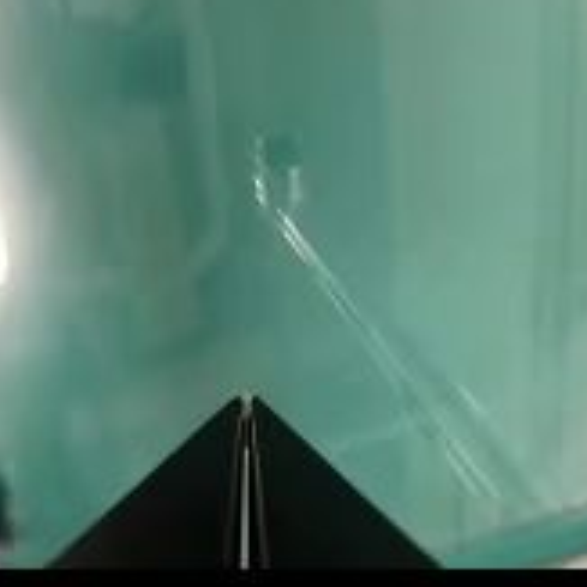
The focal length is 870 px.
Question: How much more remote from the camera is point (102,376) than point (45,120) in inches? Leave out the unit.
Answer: 1.7

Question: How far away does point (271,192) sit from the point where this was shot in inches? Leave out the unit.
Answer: 12.1

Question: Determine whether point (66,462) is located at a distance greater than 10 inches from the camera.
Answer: Yes

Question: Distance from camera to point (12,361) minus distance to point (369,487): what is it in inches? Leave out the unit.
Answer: -2.8

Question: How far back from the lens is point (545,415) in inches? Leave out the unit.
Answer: 15.2

